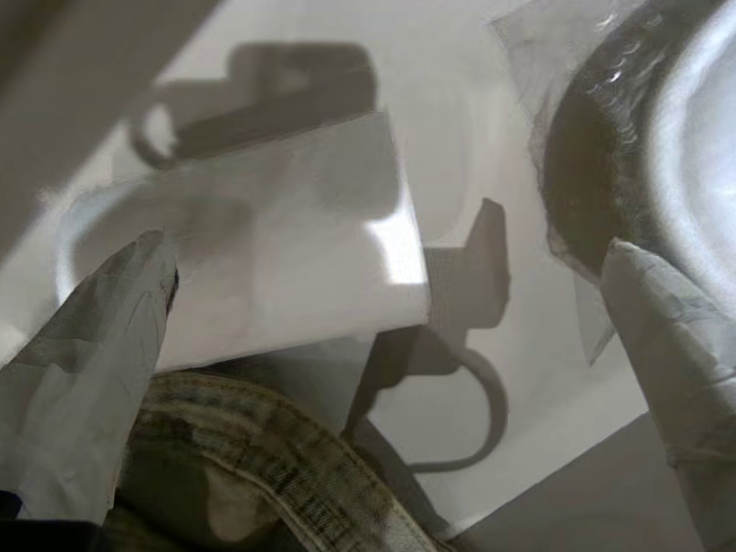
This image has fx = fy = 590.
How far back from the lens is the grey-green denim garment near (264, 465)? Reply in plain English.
0.175 m or so.
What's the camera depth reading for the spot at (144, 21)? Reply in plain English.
Around 0.181 m.
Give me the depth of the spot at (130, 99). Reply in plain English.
It's about 0.190 m away.
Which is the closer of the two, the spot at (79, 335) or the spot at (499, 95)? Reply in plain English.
That's the spot at (79, 335).
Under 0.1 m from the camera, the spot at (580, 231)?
no
